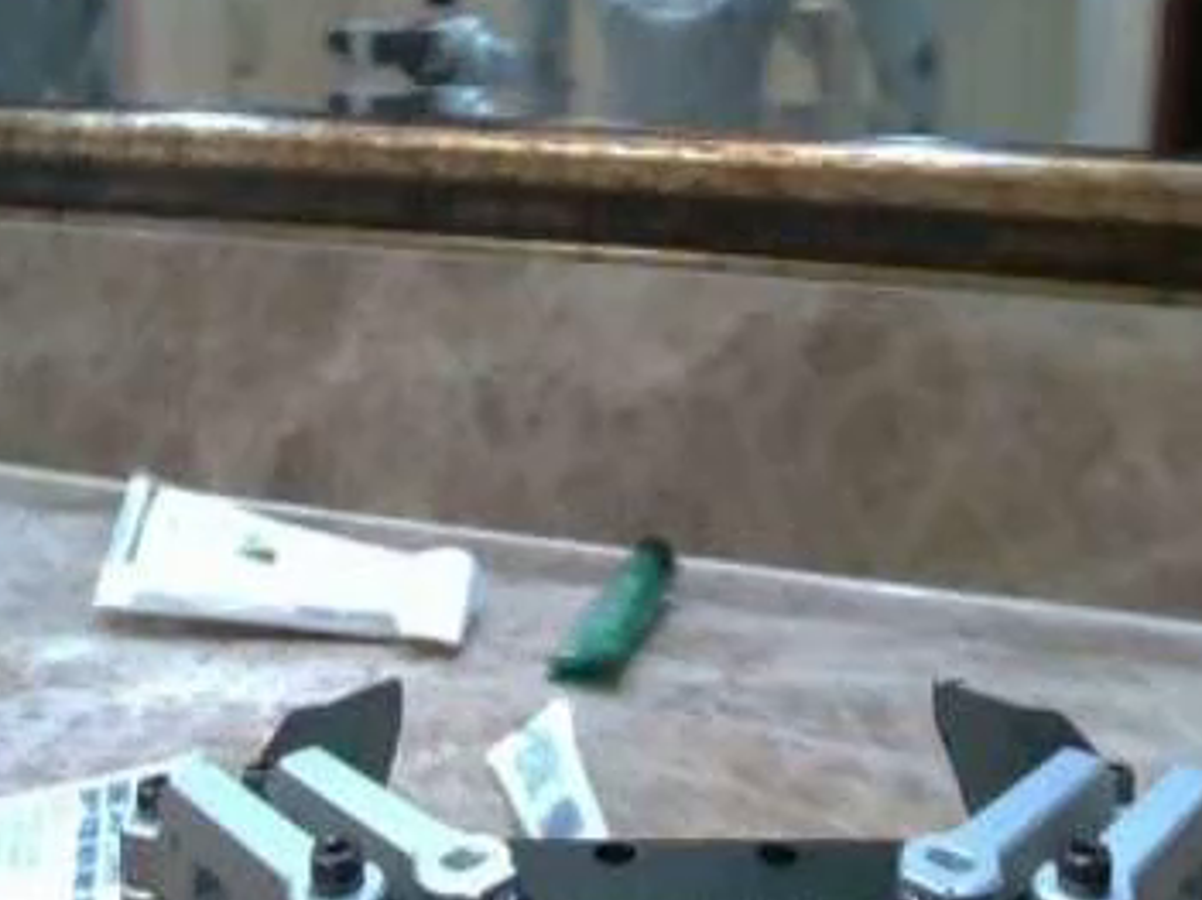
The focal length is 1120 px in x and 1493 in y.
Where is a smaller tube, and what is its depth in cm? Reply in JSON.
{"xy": [546, 781], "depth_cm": 39.2}
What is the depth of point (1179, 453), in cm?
56.0
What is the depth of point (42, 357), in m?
0.706
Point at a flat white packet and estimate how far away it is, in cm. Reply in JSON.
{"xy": [289, 562], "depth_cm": 52.7}
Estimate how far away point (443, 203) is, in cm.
63.1
